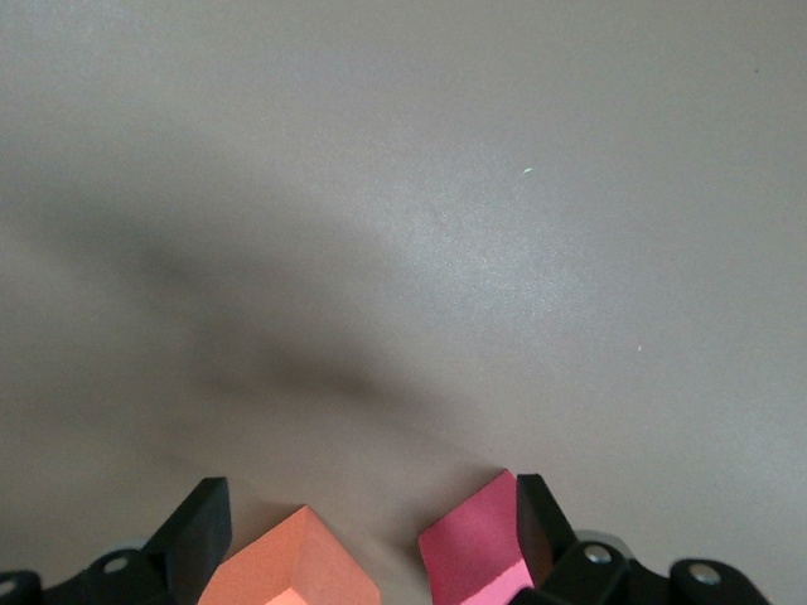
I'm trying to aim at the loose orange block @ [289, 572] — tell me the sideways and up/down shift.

Correction is 1.4 in left and 2.0 in down.

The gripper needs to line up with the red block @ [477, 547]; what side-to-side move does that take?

1.7 in right or so.

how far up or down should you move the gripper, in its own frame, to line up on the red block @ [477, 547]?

Offset is 2.1 in down.

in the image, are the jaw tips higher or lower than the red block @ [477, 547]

In the image, the jaw tips appear higher than the red block @ [477, 547].

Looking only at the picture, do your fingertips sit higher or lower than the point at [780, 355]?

The fingertips are lower in the picture.

